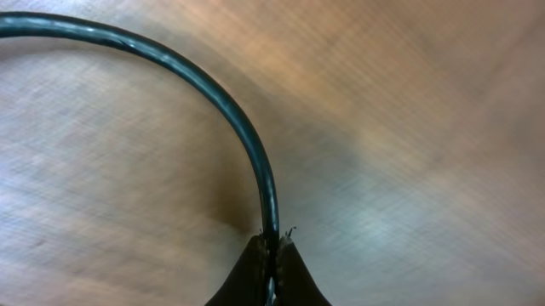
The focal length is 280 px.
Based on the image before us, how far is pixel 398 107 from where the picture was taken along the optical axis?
0.115 meters

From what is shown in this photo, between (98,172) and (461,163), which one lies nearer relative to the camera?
(98,172)

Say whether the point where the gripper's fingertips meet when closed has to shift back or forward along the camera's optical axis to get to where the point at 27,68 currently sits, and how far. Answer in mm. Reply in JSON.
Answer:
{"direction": "back", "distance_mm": 18}

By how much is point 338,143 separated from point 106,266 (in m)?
0.096

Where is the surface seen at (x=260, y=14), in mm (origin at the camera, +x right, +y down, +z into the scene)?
(-4, -47, 92)

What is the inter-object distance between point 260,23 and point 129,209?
77 mm

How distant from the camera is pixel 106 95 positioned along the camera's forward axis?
0.276ft

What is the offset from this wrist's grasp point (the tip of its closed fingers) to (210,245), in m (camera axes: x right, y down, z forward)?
(-0.023, 0.001, 0.009)

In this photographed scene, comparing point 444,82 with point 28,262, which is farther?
point 444,82

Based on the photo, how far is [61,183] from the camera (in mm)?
85

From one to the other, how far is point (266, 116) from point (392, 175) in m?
0.064

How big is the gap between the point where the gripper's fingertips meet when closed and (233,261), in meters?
0.021

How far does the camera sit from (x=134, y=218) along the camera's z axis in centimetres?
9.4

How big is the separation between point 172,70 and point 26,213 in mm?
63

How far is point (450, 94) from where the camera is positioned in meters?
0.122

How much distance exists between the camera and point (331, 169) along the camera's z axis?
4.42 inches

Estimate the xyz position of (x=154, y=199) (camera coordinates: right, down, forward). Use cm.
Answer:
(-4.1, 1.6, 9.5)

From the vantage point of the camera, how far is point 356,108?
11.0cm

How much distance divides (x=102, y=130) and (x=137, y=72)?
21 mm

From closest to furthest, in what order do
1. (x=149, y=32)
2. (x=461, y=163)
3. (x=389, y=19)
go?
(x=149, y=32), (x=389, y=19), (x=461, y=163)

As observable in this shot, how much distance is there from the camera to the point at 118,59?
0.272 feet

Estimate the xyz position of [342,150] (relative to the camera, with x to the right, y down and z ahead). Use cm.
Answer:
(2.8, -0.2, 11.2)

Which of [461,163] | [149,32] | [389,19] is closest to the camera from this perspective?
[149,32]

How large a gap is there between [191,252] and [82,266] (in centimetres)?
3.6

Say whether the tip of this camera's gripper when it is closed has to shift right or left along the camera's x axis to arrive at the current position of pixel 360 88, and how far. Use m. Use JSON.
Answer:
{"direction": "right", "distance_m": 0.035}

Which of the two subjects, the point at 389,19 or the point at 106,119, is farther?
the point at 389,19

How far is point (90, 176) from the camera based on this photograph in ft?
0.286
